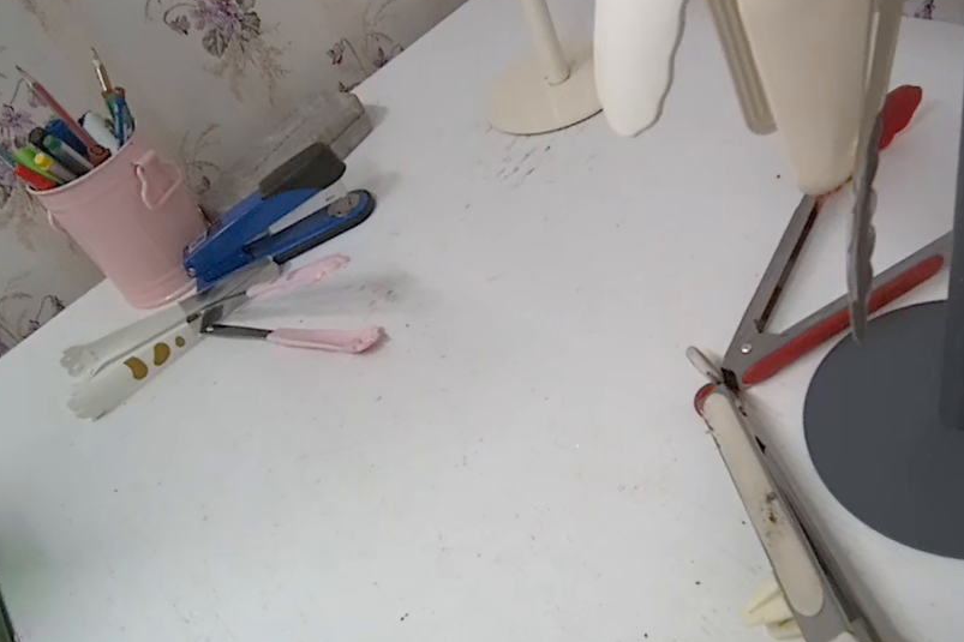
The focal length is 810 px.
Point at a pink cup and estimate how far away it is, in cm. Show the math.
Position in the image: (126, 209)
Endpoints: (88, 257), (188, 189)
Size in pixels = √((188 - 88)² + (257 - 189)²) = 121 px
Real size ≈ 9.1 cm
Distance = focal length · real size / size in pixels = 810 · 9.1 / 121 = 60.9 cm
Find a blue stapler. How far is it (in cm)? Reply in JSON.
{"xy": [246, 239], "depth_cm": 64.2}
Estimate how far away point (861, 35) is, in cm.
21.7
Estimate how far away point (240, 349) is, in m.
0.60
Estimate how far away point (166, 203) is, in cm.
63.6
